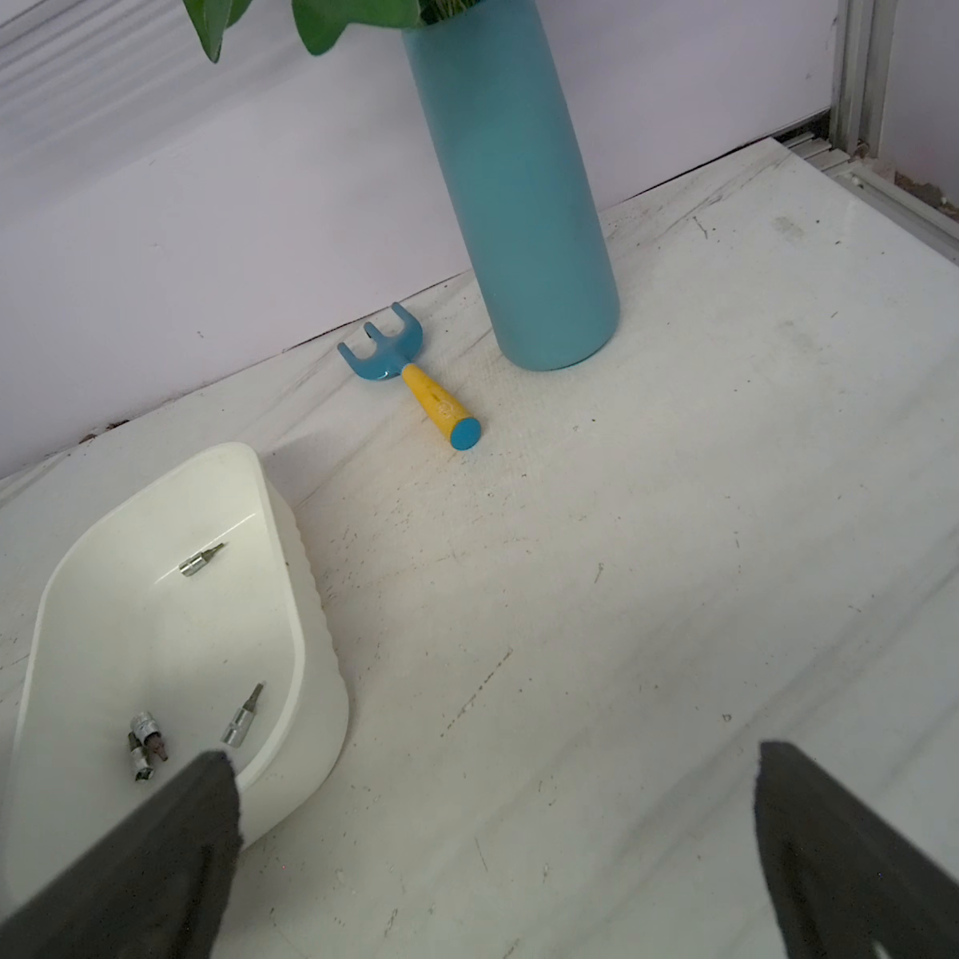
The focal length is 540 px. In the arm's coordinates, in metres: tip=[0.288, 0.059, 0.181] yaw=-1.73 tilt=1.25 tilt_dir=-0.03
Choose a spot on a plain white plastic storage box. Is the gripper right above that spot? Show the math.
Plain white plastic storage box: pixel (156, 641)
Where the gripper would land: (647, 908)
Gap right in the image ≈ -0.317 m
Gap up in the image ≈ 0.150 m
Image right, in the arm's axes = (cos(yaw), sin(yaw)) = (cos(-1.73), sin(-1.73)) = (-0.159, -0.987)
Image up, in the arm's axes = (-sin(yaw), cos(yaw)) = (0.987, -0.159)
Move = gap right * image right + gap up * image up = -0.317 * (-0.159, -0.987) + 0.150 * (0.987, -0.159) = (0.198, 0.289) m
Target = tip + move = (0.288, 0.059) + (0.198, 0.289) = (0.486, 0.348) m
Length of the move = sqrt(0.198^2 + 0.289^2) = 0.350 m
Lined up (within 0.02 m)? 0.350 >= 0.02, so no
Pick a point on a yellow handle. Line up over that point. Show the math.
Yellow handle: pixel (448, 414)
Where the gripper would land: (647, 908)
Gap right in the image ≈ -0.086 m
Gap up in the image ≈ 0.265 m
Image right, in the arm's axes = (cos(yaw), sin(yaw)) = (cos(-1.73), sin(-1.73)) = (-0.159, -0.987)
Image up, in the arm's axes = (-sin(yaw), cos(yaw)) = (0.987, -0.159)
Move = gap right * image right + gap up * image up = -0.086 * (-0.159, -0.987) + 0.265 * (0.987, -0.159) = (0.275, 0.043) m
Target = tip + move = (0.288, 0.059) + (0.275, 0.043) = (0.563, 0.102) m
Length of the move = sqrt(0.275^2 + 0.043^2) = 0.278 m
Lined up before moving (within 0.02 m)? 0.278 >= 0.02, so no
